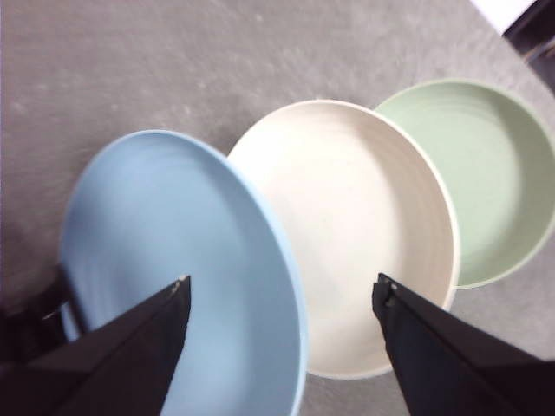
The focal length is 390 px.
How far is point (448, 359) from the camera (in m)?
0.087
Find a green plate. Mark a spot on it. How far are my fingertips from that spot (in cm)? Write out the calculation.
Where the fingertips would meet: at (283, 288), depth ≈ 13.3 cm
Green plate: at (486, 143), depth ≈ 38.1 cm
Ahead = object depth − fingertip depth = 38.1 − 13.3 = 24.8 cm
Right of the fingertips ≈ 19.5 cm
Down from the fingertips ≈ -9.0 cm
Distance = √(ahead² + right² + down²) = √(24.8² + 19.5² + (-9.0)²) = 32.8 cm
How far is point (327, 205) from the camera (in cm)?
31.2
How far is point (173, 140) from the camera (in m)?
0.226
